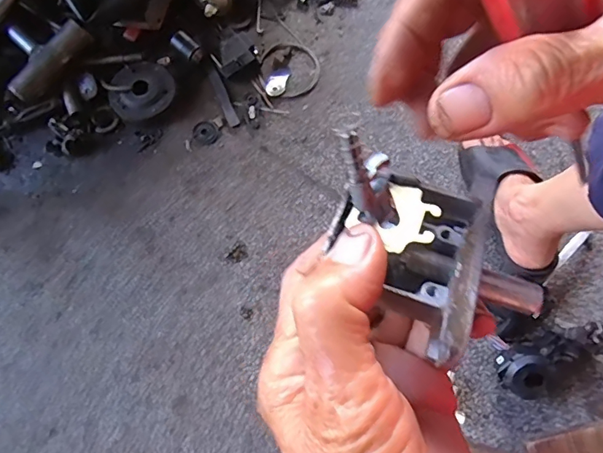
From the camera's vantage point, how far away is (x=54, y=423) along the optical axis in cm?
61.0

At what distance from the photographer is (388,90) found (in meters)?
0.15

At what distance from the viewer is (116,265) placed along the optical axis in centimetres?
67.3

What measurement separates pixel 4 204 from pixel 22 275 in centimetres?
12.0

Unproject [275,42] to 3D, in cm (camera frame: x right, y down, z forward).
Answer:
(-4.4, -31.4, 78.2)

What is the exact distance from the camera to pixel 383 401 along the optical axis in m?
0.12

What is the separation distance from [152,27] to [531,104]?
0.80 m

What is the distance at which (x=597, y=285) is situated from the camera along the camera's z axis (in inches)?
25.38

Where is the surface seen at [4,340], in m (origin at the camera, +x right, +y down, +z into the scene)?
(-0.420, 0.162, 0.651)

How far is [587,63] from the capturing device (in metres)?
0.12

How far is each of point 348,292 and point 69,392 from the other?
0.62 metres

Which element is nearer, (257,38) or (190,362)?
(190,362)

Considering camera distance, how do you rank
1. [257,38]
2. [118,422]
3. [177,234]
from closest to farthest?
[118,422], [177,234], [257,38]

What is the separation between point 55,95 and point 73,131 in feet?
0.25

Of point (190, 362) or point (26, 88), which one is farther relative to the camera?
point (26, 88)

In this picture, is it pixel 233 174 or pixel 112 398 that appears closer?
pixel 112 398

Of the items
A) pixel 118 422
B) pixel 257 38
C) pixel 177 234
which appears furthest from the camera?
pixel 257 38

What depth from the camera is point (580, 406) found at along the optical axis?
59.7 centimetres

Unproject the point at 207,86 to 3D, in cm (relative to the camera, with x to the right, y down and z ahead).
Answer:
(-15.3, -22.8, 74.9)

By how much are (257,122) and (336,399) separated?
653mm

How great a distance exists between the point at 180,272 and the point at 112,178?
0.19 m

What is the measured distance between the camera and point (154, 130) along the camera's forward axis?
738mm

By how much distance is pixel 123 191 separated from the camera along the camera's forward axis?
27.87 inches
